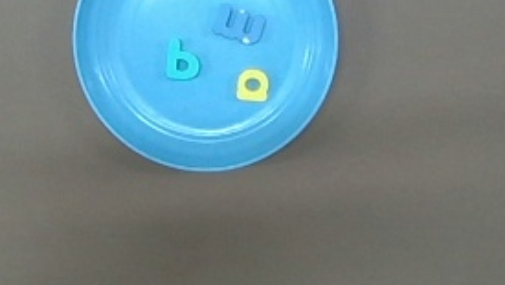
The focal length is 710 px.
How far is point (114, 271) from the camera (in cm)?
57.4
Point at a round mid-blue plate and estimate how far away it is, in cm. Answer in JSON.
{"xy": [204, 30], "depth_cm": 54.9}
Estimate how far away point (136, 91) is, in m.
0.55
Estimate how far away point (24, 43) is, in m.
0.56
